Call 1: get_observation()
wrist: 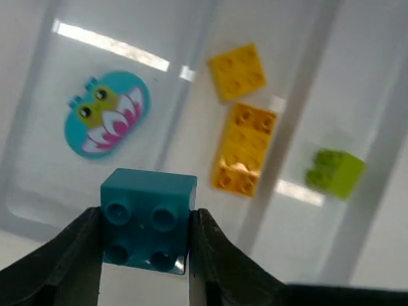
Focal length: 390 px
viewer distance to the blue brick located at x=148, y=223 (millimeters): 132
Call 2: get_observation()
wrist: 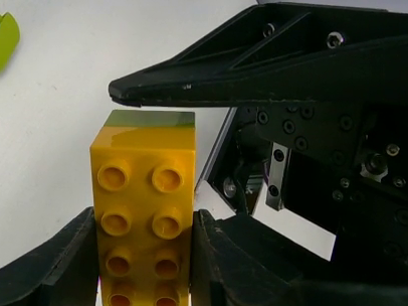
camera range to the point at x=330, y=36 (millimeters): 149
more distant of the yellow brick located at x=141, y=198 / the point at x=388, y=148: point at x=388, y=148
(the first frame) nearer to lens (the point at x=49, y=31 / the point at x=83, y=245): point at x=83, y=245
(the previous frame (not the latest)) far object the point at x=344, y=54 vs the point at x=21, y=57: point at x=344, y=54
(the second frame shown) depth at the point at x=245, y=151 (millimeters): 571
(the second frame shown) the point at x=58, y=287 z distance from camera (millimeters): 79
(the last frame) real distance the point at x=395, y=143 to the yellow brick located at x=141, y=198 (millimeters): 98
